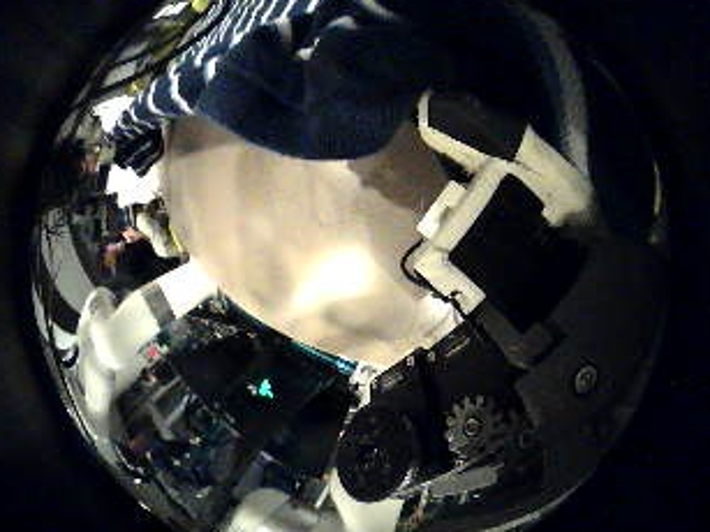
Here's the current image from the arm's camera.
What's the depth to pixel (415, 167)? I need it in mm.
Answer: 85 mm.
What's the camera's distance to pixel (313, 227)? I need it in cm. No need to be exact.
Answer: 12 cm.
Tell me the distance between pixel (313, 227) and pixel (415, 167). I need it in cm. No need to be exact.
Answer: 8 cm.
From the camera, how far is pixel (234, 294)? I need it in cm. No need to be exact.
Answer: 21 cm.
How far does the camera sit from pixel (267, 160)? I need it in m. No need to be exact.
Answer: 0.11 m.
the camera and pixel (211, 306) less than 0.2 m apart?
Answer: No.
